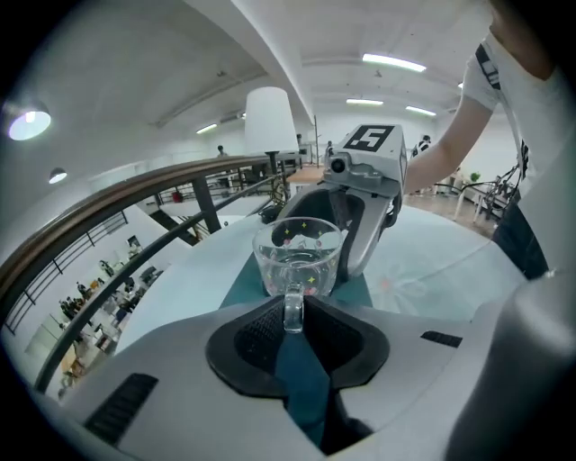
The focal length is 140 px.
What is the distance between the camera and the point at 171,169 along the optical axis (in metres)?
0.371

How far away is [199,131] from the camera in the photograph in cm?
467.6

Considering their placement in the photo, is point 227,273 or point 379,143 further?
point 227,273

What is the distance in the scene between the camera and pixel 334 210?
0.604 feet

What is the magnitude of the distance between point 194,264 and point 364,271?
1.219 feet

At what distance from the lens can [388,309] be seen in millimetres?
162

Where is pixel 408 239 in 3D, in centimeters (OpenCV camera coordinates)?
(31.1, 2.7, 30.2)

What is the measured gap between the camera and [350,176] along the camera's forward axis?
147mm

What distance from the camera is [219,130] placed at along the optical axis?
16.092 ft

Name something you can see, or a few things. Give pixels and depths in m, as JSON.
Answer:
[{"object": "dark teal tray", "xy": [241, 287], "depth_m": 0.142}]

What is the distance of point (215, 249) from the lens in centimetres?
32.7

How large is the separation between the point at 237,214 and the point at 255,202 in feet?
2.299

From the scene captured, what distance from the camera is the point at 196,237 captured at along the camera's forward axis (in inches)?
160.79

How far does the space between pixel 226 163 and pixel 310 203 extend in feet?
2.228

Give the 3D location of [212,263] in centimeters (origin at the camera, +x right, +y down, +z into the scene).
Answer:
(-18.1, 7.6, 28.3)

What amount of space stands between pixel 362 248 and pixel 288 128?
35.1 cm

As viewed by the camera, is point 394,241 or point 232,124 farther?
point 232,124

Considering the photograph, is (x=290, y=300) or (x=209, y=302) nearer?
(x=290, y=300)
